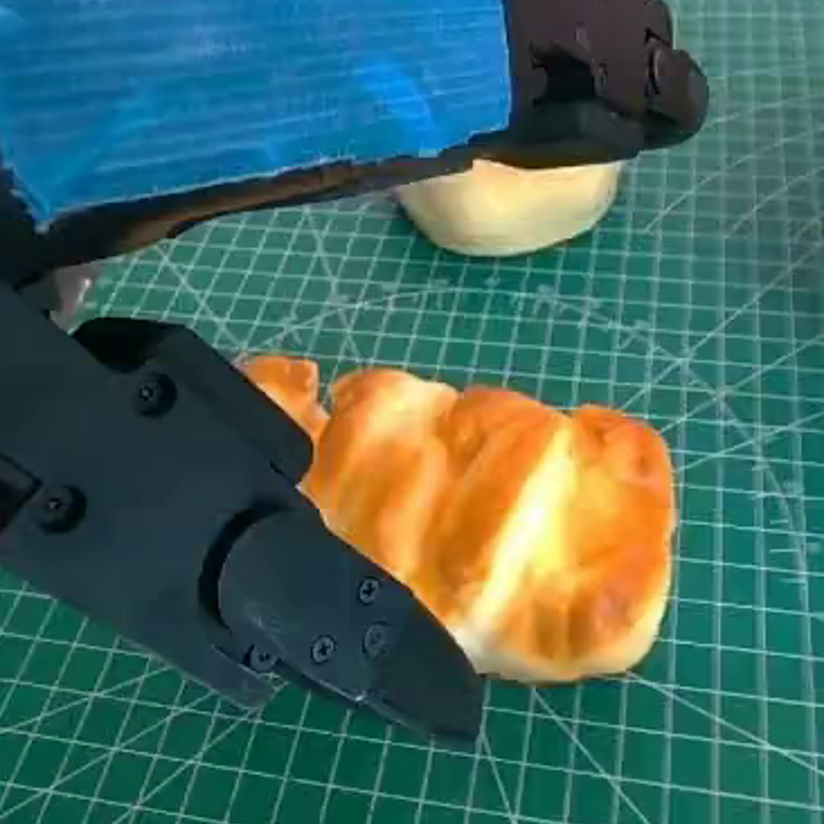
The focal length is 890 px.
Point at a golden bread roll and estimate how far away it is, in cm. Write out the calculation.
Location: (496, 208)
Edge pixels: (404, 208), (608, 208)
Span in the image = 608 - 404 = 204 px
Real span ≈ 6.1 cm
Distance = focal length * real span / span in the image = 890 * 6.1 / 204 = 26.6 cm
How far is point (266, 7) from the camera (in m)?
0.07
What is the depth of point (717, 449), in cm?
22.4
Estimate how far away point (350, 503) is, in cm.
17.1
